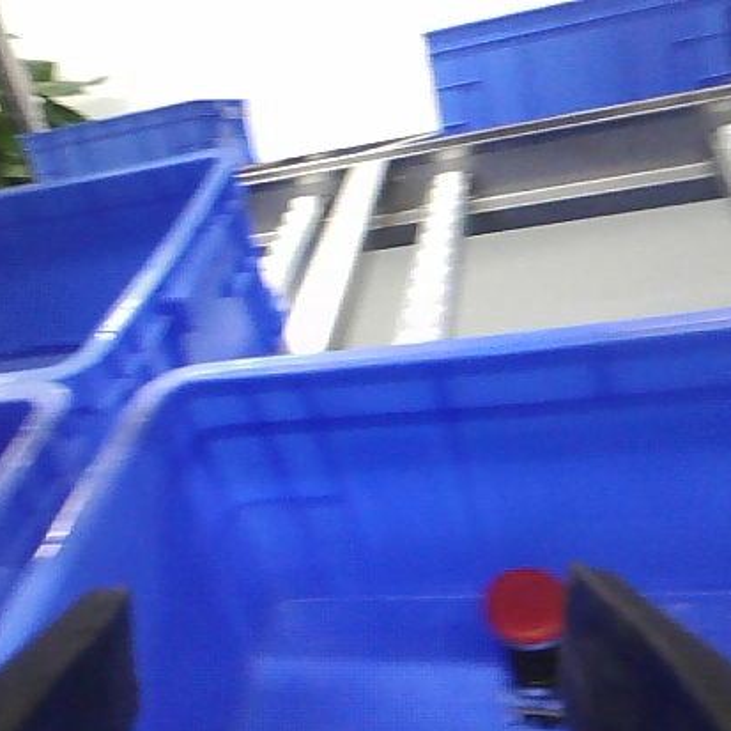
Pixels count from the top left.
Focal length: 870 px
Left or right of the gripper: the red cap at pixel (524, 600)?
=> right
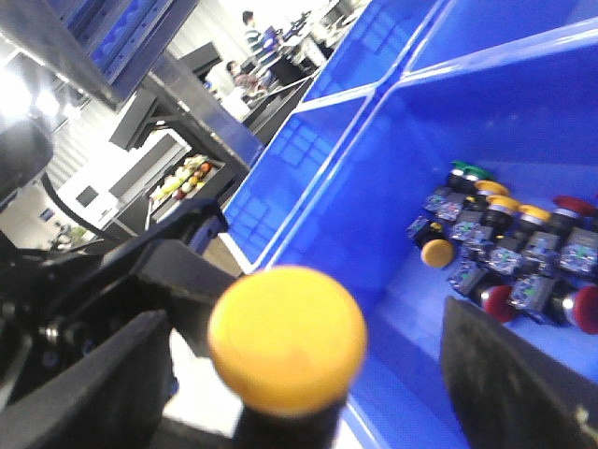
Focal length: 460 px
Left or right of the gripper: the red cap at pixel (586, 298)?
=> right
